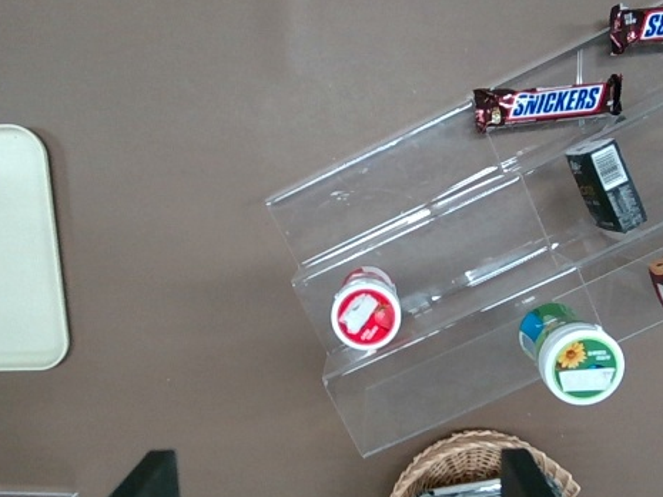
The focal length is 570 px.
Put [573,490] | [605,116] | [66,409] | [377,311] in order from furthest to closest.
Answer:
[66,409]
[573,490]
[605,116]
[377,311]

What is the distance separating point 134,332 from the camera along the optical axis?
0.620 m

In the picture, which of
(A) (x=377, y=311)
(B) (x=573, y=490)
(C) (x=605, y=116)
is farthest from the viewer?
(B) (x=573, y=490)

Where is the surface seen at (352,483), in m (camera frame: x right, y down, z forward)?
(0.024, 0.261, 0.623)

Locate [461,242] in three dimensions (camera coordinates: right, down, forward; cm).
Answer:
(13.3, -0.6, 57.4)

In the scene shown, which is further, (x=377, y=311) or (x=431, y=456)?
(x=431, y=456)

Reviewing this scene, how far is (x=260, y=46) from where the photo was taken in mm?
565

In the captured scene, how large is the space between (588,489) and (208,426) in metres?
0.423

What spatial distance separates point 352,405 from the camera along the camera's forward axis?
53.5 centimetres

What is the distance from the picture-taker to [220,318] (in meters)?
0.609

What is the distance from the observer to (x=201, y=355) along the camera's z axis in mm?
617

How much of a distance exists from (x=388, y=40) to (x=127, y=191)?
11.90 inches

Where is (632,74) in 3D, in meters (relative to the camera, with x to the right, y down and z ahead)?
(0.291, -0.169, 0.531)

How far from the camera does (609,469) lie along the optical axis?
1.948ft

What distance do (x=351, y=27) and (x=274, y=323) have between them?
309 mm

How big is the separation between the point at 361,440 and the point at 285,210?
0.783 ft

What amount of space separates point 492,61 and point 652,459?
17.97 inches

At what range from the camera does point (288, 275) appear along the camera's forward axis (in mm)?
593

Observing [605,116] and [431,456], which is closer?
[605,116]

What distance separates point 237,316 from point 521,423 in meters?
0.326

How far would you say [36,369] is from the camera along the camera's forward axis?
0.633 m

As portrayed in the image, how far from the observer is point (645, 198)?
0.543 metres
